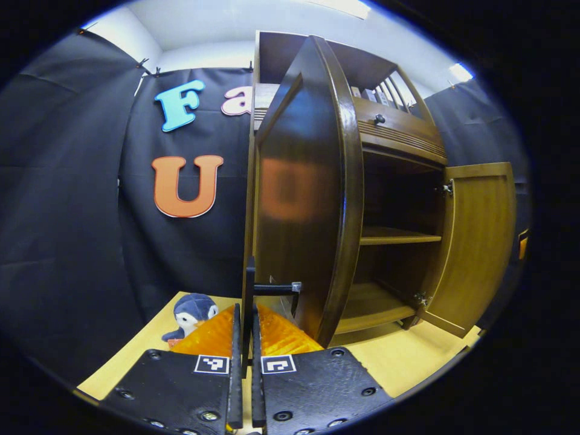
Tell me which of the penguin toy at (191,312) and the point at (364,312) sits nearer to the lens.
The penguin toy at (191,312).
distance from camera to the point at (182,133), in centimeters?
66 cm.
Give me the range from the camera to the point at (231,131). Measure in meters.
0.71 m.
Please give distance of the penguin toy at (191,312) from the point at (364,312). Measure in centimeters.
48 cm.
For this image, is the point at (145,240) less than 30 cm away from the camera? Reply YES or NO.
NO.
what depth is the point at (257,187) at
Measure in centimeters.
32 cm.
